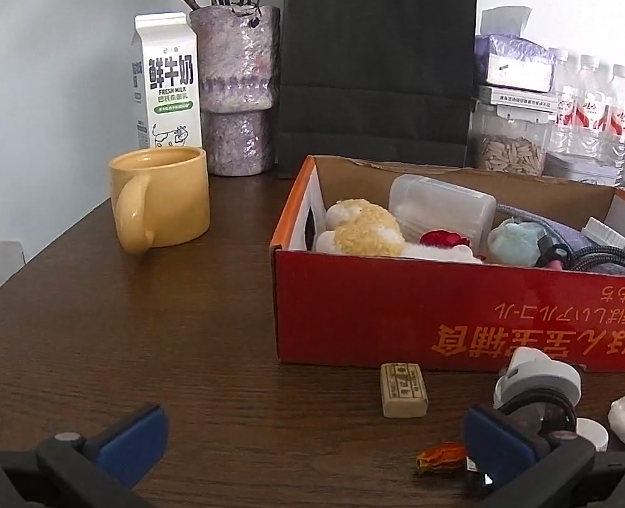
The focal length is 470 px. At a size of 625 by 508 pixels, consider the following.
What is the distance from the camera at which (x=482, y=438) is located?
0.12m

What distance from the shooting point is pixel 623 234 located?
390 millimetres

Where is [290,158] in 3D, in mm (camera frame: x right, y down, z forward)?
(-30, -130, 625)

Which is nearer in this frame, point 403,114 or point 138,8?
point 403,114

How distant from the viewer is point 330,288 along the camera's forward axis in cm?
23.3

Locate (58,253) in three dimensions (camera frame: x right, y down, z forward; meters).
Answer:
(-0.245, -0.005, 0.403)

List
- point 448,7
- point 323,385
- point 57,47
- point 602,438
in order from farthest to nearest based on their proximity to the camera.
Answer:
1. point 57,47
2. point 448,7
3. point 323,385
4. point 602,438

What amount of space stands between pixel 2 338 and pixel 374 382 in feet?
0.84

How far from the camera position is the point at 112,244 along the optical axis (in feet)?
1.38

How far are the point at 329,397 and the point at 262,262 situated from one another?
171 millimetres

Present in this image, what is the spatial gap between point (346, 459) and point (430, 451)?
0.126 ft

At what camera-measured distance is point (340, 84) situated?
1.910ft

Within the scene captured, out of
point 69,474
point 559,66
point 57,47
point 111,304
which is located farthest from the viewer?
point 57,47

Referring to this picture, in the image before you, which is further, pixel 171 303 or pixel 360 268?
pixel 171 303

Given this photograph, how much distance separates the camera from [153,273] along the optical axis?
365 mm

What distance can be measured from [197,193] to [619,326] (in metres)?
0.36

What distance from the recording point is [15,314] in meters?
0.30

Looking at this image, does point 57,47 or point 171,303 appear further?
point 57,47

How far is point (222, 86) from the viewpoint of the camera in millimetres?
575

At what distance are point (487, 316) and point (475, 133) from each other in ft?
1.46

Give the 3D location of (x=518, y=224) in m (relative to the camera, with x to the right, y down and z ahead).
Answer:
(0.157, -0.025, 0.330)

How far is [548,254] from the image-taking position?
0.949 feet

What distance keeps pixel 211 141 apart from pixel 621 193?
20.56 inches
